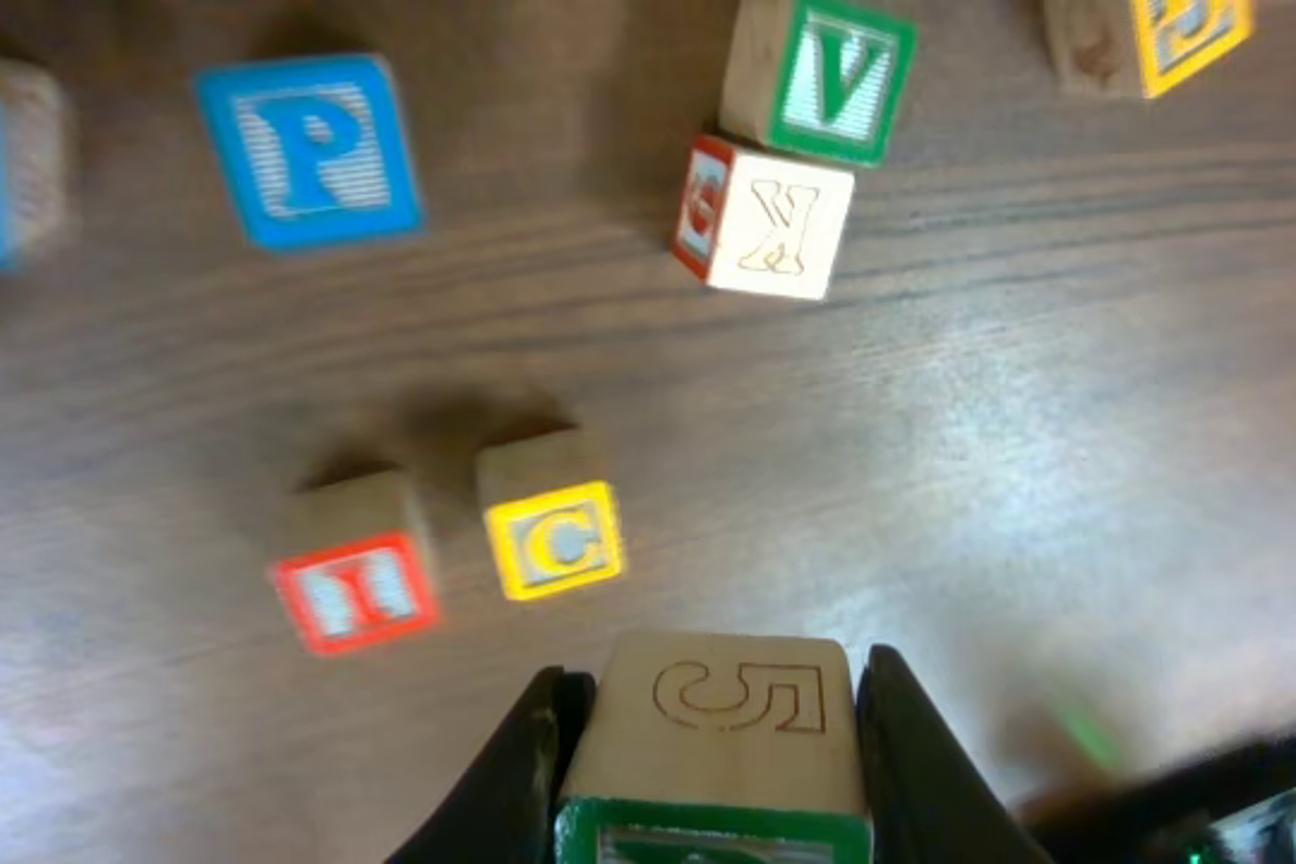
the block at x=306, y=128 physical width ... 3.2 centimetres
the cube at x=764, y=202 measured width ... 3.9 centimetres
the cube at x=764, y=202 z distance from camera ... 17.3 centimetres
sensor-to-block at x=306, y=128 distance ... 13.9 centimetres
dist the block at x=306, y=128 to the cube at x=764, y=202 ... 9.2 centimetres
